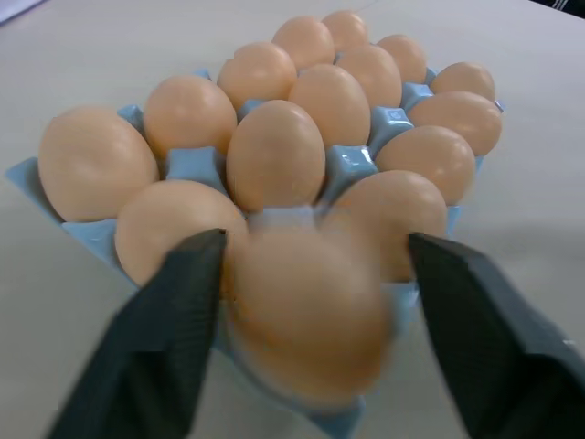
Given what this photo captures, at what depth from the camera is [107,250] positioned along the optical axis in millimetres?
122

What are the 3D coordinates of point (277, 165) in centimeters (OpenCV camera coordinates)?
(-0.5, -2.0, 13.2)

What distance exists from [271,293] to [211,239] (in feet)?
0.064

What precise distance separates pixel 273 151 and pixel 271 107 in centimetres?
2.1

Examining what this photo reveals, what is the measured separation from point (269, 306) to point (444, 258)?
0.042 metres

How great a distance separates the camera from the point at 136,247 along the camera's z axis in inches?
4.28

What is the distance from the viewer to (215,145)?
15.2 centimetres

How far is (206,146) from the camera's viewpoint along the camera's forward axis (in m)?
0.150

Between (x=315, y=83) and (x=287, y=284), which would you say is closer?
(x=287, y=284)

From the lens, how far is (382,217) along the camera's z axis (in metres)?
0.116

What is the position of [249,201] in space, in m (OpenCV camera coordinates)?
(-0.016, -0.007, 0.136)

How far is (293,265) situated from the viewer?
89 millimetres

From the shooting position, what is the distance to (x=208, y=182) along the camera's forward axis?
13.8cm

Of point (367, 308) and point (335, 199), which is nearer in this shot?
point (367, 308)

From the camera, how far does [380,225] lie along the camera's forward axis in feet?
0.377

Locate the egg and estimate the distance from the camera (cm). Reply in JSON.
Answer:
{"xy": [307, 315], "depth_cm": 8.3}

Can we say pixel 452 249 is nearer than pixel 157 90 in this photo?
Yes

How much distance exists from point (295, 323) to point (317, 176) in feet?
0.232
